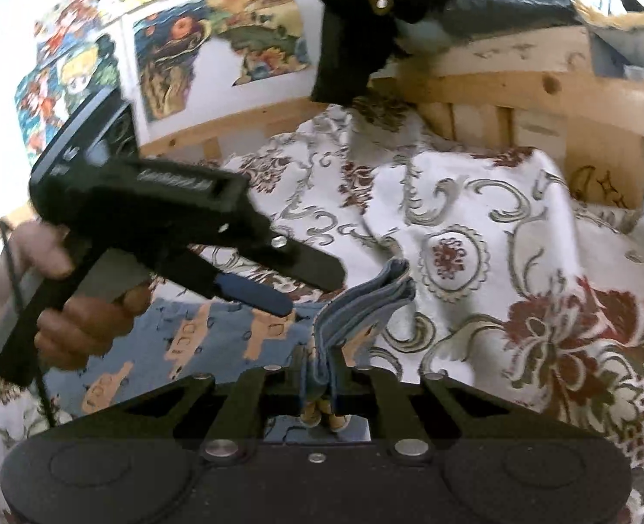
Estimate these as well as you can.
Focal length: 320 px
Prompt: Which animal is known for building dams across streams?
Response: Beavers are known for building dams across streams.

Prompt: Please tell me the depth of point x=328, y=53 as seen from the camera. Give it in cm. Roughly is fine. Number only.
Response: 58

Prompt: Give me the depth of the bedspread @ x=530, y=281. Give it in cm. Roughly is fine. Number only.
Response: 19

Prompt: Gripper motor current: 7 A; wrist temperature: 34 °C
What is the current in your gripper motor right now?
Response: My gripper motor current is 7 A.

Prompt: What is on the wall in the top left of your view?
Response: Those are colorful pictures put up on the wall.

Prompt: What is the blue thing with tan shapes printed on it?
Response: It is a piece of folded cloth.

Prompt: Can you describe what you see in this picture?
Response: A hand holding a black gripper device reaches over a bed with patterned fabric, while another gripper in the foreground holds a folded piece of blue cloth, with colorful pictures on the wall behind.

